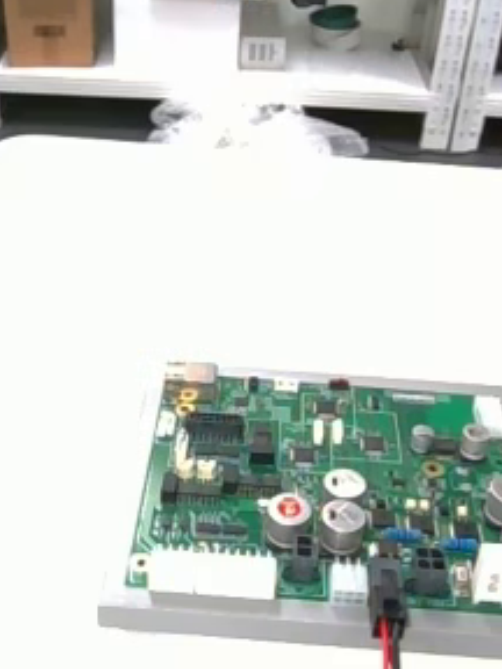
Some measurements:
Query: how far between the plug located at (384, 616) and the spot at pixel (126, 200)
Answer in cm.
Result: 68 cm
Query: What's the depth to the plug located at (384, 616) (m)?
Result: 0.34 m
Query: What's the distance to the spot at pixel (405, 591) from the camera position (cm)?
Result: 37 cm
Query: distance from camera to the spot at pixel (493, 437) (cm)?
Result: 45 cm
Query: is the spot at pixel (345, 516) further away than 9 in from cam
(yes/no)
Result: Yes
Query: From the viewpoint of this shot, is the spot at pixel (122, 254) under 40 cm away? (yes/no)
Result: No
